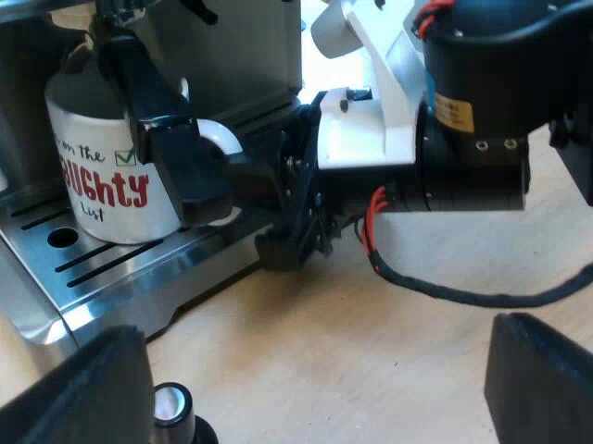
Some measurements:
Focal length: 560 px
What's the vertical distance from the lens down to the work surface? It's 33.0 centimetres up.
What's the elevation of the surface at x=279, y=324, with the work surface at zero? It's 0.0 centimetres up.
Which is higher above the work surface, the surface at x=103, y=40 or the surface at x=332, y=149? The surface at x=103, y=40 is higher.
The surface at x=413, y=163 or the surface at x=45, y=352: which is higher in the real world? The surface at x=413, y=163 is higher.
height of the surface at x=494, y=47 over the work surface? It's 23.1 centimetres up.
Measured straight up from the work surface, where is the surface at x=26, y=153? Its height is 8.9 centimetres.
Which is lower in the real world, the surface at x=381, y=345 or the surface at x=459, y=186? The surface at x=381, y=345 is lower.
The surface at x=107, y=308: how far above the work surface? It's 5.3 centimetres up.
